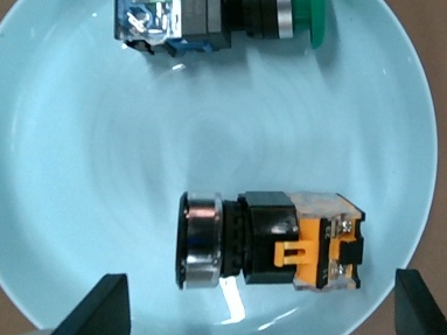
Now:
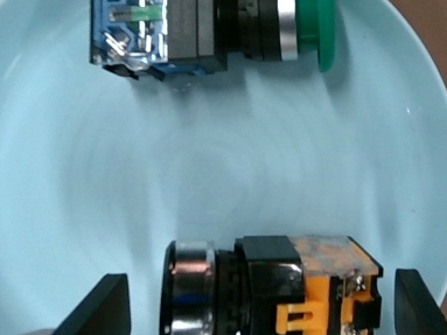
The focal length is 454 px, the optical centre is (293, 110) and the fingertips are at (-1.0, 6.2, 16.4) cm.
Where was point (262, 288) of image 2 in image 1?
[262, 228]
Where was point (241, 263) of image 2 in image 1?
[244, 210]
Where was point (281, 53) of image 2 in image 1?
[279, 31]
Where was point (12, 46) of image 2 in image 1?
[43, 26]
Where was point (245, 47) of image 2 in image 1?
[248, 25]
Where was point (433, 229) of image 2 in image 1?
[410, 186]
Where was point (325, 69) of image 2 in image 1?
[316, 46]
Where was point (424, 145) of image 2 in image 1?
[402, 115]
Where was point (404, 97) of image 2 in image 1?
[385, 72]
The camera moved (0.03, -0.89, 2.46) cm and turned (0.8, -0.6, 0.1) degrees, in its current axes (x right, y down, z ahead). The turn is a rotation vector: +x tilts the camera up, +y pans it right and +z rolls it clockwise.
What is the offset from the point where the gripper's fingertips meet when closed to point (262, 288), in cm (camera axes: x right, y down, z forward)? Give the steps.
Same point in image 1: (262, 228)
Lens distortion: small
Corrected for the turn = (262, 228) rotated by (-0.8, 0.6, -0.1) degrees = (267, 235)
Parallax in y = 235 − 288 = -53 px
Pixels from centre = 235 − 110 = 125 px
Depth = (focal length × move down − pixels from centre × move ahead) / parallax = (454 × (-0.89) − 125 × 2.46) / (-53) = (-404.06 − 307.5) / (-53) = -711.56 / (-53) = 13.4 cm
Right of the camera = (x − centre x) × depth / focal length = (262 − 293) × 13.4 / 454 = -0.9 cm
Down from the camera = (y − centre y) × depth / focal length = (288 − 110) × 13.4 / 454 = 5.3 cm
Offset = (right, down, depth) − fingertips = (-0.9, 5.3, 13.4) − (-1.0, 6.2, 16.4) = (0.1, -0.9, -3.0) cm
If I closed now, would that point be between the fingertips? maybe
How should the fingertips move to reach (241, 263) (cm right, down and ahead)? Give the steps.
Same point in image 1: (244, 210)
Lens distortion: small
Corrected for the turn = (244, 210) rotated by (-0.8, 0.6, -0.1) degrees = (249, 217)
Parallax in y = 217 − 263 = -46 px
Pixels from centre = 217 − 110 = 107 px
Depth = (focal length × move down − pixels from centre × move ahead) / parallax = (454 × (-0.89) − 107 × 2.46) / (-46) = (-404.06 − 263.22) / (-46) = -667.28 / (-46) = 14.5 cm
Right of the camera = (x − centre x) × depth / focal length = (241 − 293) × 14.5 / 454 = -1.7 cm
Down from the camera = (y − centre y) × depth / focal length = (263 − 110) × 14.5 / 454 = 4.9 cm
Offset = (right, down, depth) − fingertips = (-1.7, 4.9, 14.5) − (-1.0, 6.2, 16.4) = (-0.7, -1.3, -1.9) cm
If I closed now, would that point be between the fingertips? maybe
